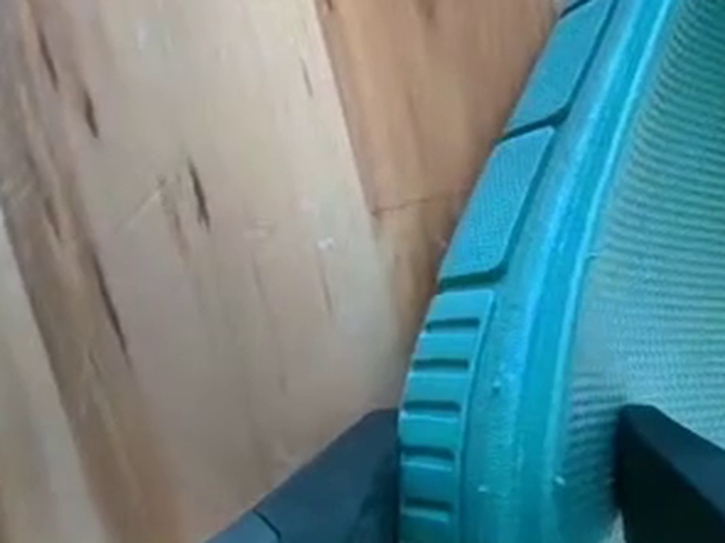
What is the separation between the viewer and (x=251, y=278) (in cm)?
10.0

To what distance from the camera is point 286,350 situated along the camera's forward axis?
102 millimetres

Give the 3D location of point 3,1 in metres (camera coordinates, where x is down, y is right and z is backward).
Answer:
(-0.029, -0.038, -0.090)

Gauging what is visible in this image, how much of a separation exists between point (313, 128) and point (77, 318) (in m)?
0.037

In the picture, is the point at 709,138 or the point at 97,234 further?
the point at 709,138

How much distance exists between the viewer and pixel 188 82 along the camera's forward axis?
0.098 meters

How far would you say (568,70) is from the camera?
0.106m

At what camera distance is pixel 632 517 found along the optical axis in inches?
3.68

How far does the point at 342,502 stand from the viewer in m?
0.075

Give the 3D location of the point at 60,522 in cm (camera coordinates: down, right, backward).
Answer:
(2.7, -3.2, -8.9)

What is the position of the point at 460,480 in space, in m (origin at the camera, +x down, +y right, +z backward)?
(0.024, 0.011, -0.089)

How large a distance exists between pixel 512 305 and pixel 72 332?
0.162ft

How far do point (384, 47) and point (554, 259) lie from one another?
0.130 feet

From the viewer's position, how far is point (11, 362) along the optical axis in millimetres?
88

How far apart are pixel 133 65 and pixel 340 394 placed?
0.047 metres

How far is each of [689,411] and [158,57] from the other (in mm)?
87

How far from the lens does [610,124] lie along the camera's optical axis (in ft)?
0.317

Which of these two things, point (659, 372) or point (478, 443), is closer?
point (478, 443)

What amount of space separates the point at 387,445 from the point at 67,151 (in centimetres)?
4.8

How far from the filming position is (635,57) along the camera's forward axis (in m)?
0.099

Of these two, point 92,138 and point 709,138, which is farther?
point 709,138
